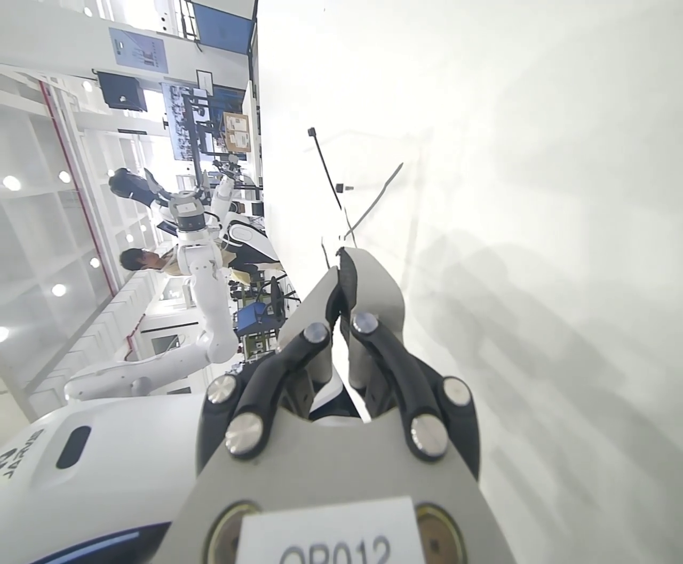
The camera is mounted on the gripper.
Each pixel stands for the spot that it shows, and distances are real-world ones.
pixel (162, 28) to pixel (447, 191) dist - 559 centimeters
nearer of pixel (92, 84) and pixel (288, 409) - pixel (288, 409)
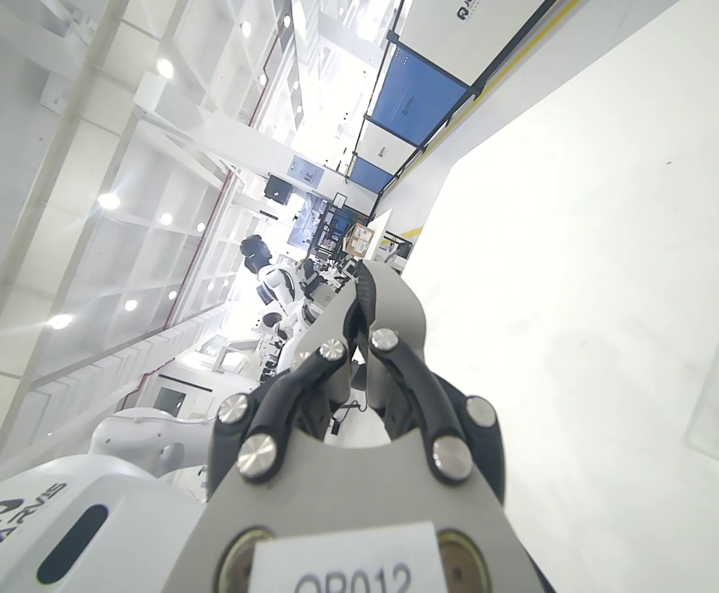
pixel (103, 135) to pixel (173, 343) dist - 323 centimeters
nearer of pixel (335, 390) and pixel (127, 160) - pixel (335, 390)
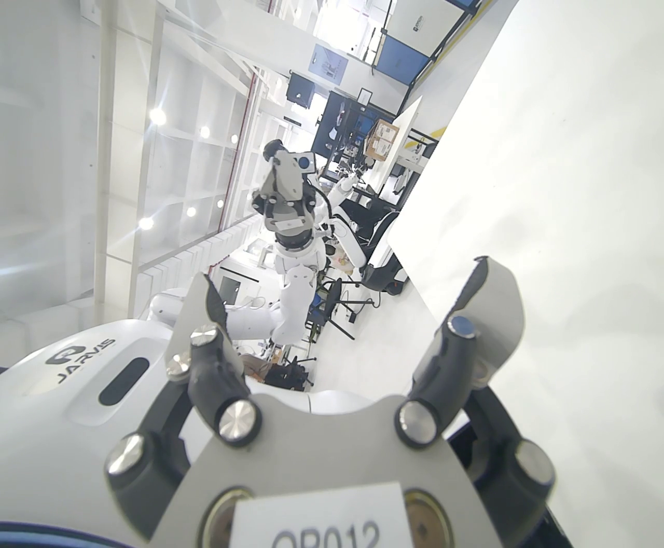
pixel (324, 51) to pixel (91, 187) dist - 386 centimeters
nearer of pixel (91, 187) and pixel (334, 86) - pixel (91, 187)
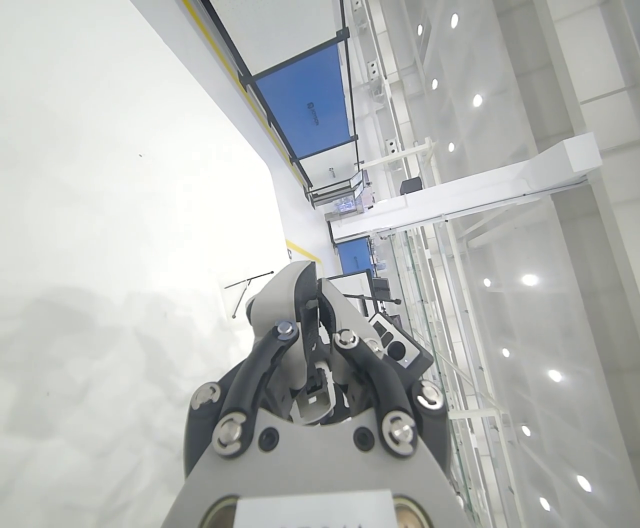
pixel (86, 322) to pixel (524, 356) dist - 445 centimeters
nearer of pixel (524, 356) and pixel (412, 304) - pixel (524, 356)
